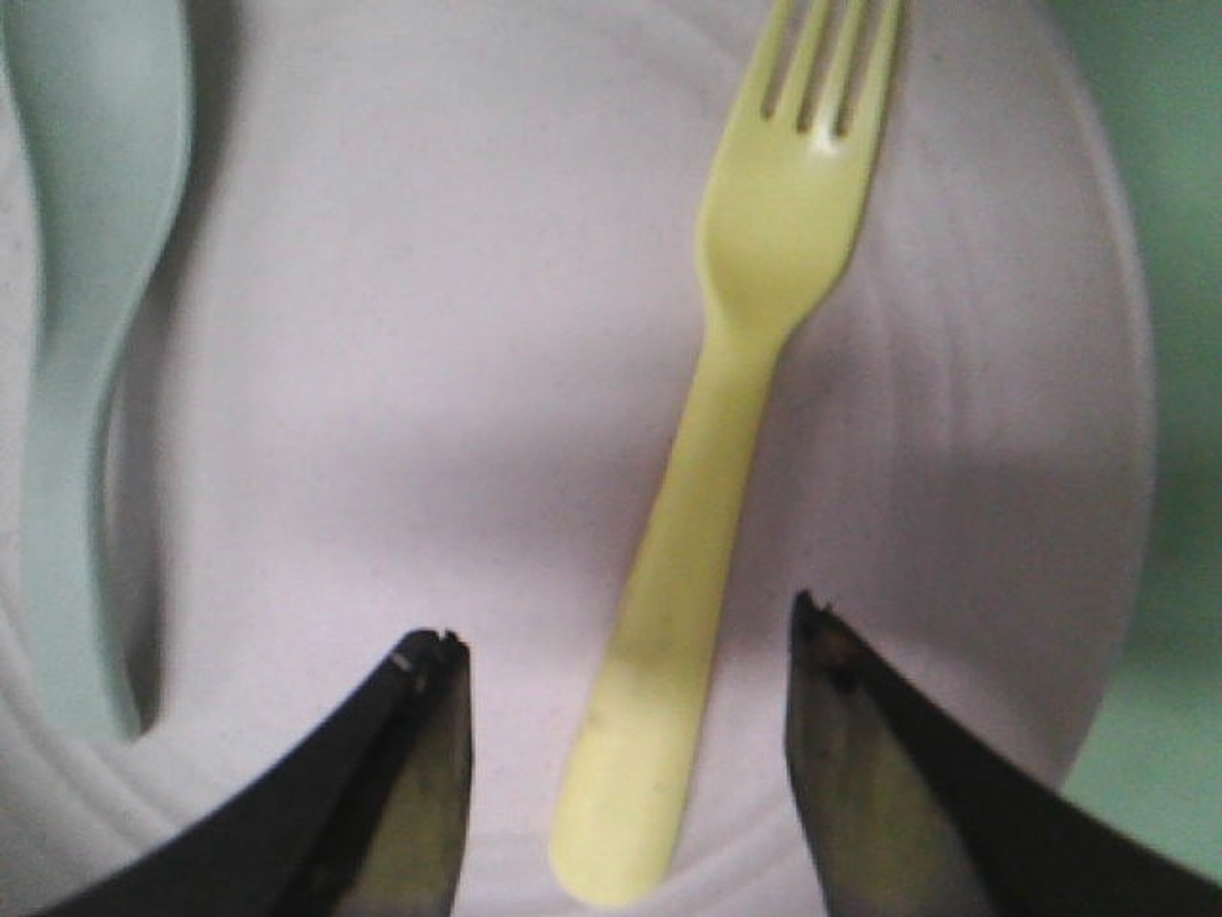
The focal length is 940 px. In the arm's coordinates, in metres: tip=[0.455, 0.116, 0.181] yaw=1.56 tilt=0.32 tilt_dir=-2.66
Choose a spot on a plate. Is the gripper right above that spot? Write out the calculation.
Plate: at (413, 354)
Where the gripper would land: (668, 600)
Offset right in the image ≈ -0.046 m
Offset up in the image ≈ 0.043 m
Image right, in the arm's axes = (cos(yaw), sin(yaw)) = (cos(1.56), sin(1.56)) = (0.011, 1.000)
Image up, in the arm's axes = (-sin(yaw), cos(yaw)) = (-1.000, 0.011)
Move = offset right × image right + offset up × image up = -0.046 × (0.011, 1.000) + 0.043 × (-1.000, 0.011) = (-0.044, -0.046) m
Target = tip + move = (0.455, 0.116) + (-0.044, -0.046) = (0.411, 0.070) m
Distance to move = √((-0.044)² + (-0.046)²) = 0.064 m
Lined up (within 0.02 m)? 0.064 ≥ 0.02, so no
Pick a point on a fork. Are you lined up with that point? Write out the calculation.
Fork: at (787, 190)
Where the gripper would land: (668, 600)
Offset right in the image ≈ 0.020 m
Offset up in the image ≈ 0.068 m
Image right, in the arm's axes = (cos(yaw), sin(yaw)) = (cos(1.56), sin(1.56)) = (0.011, 1.000)
Image up, in the arm's axes = (-sin(yaw), cos(yaw)) = (-1.000, 0.011)
Move = offset right × image right + offset up × image up = 0.020 × (0.011, 1.000) + 0.068 × (-1.000, 0.011) = (-0.068, 0.021) m
Target = tip + move = (0.455, 0.116) + (-0.068, 0.021) = (0.387, 0.137) m
Distance to move = √((-0.068)² + 0.021²) = 0.071 m
Lined up (within 0.02 m)? 0.071 ≥ 0.02, so no
